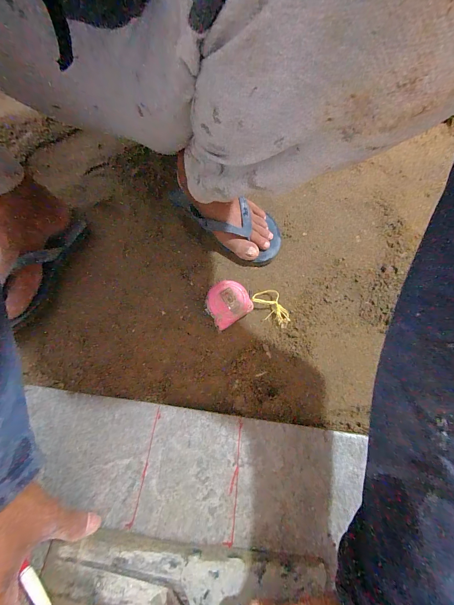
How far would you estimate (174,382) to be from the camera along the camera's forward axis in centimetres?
37.1

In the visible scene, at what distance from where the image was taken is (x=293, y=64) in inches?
4.52

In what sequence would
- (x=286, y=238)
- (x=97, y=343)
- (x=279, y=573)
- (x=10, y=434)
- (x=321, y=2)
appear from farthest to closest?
(x=286, y=238)
(x=97, y=343)
(x=279, y=573)
(x=10, y=434)
(x=321, y=2)

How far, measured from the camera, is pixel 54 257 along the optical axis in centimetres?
41.2

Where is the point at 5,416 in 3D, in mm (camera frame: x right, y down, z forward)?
(-214, 110, 246)

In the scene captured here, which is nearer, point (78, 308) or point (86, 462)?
point (86, 462)

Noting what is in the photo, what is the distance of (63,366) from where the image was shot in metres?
0.372

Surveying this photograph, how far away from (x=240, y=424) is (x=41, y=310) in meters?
0.340

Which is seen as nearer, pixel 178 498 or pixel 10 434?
pixel 10 434

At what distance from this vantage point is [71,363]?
1.223 feet

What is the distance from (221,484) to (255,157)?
13.77 inches

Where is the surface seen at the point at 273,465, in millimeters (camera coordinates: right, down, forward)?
(58, 202, 316)

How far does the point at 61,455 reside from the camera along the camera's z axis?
12.61 inches

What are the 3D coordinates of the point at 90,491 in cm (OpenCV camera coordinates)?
(-16.3, 22.6, 30.5)

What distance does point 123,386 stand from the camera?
36.0 cm

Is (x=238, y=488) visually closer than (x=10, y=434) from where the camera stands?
No

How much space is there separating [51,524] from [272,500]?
23.1cm

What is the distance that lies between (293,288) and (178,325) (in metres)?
0.202

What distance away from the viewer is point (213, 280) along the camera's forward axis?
17.01 inches

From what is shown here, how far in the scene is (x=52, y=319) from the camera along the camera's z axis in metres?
0.397

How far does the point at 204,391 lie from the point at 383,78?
0.355 metres

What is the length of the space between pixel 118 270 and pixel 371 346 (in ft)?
1.409

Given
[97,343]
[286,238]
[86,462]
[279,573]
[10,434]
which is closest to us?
[10,434]
